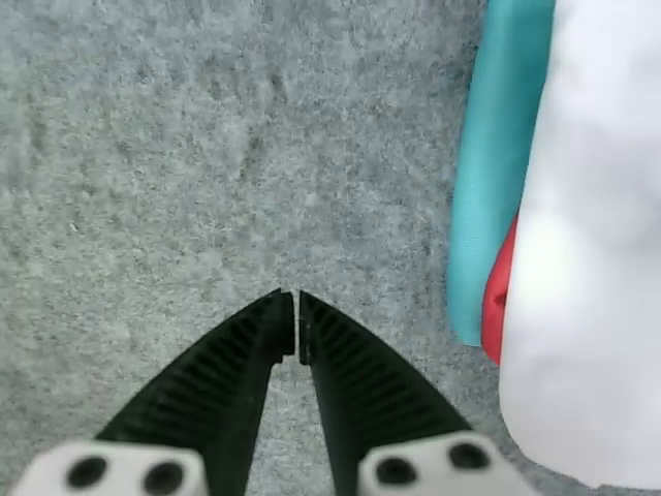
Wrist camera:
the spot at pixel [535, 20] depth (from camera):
14.4 cm.
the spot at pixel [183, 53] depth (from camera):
17.1 cm.
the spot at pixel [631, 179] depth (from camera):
12.8 cm.
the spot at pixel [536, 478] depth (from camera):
24.5 cm.
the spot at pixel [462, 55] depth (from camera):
16.5 cm.
